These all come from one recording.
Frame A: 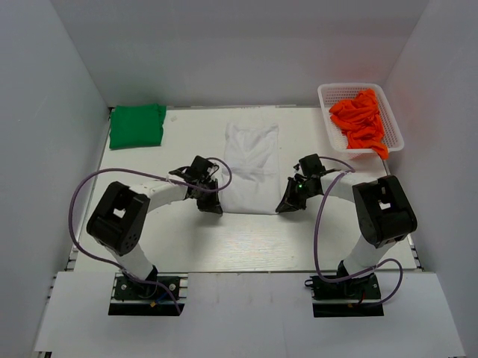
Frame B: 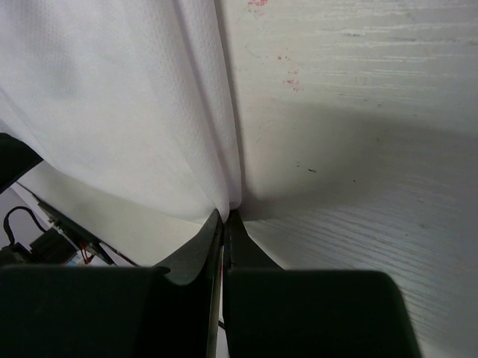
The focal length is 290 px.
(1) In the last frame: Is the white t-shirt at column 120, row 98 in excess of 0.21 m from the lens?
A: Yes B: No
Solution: B
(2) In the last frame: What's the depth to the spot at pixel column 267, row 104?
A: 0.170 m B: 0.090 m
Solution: B
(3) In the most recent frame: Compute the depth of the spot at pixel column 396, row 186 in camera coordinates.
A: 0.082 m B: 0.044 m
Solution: A
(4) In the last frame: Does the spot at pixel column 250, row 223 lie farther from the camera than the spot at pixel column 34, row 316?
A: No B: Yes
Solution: B
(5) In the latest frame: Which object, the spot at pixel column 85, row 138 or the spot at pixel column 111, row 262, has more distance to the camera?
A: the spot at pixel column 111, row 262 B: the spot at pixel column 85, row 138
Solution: A
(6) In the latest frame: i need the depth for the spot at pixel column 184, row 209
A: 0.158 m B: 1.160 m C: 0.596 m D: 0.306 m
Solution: A
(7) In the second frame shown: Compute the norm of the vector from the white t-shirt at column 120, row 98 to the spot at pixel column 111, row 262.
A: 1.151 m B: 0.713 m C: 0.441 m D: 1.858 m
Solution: C
